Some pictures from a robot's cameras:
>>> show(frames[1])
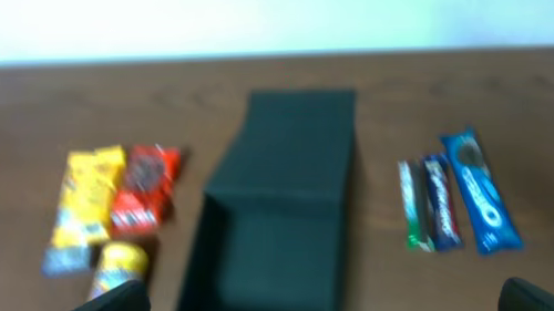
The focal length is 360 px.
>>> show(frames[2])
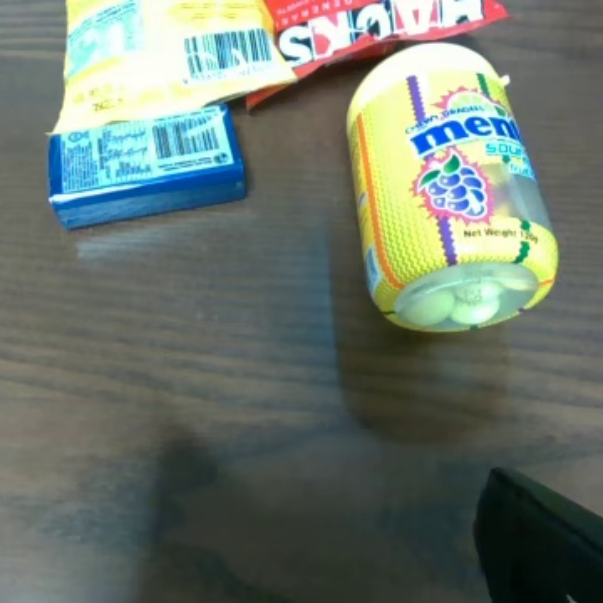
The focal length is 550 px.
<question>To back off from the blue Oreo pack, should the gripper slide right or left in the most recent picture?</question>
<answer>right</answer>
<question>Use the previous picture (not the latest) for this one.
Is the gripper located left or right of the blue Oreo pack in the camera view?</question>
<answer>left</answer>
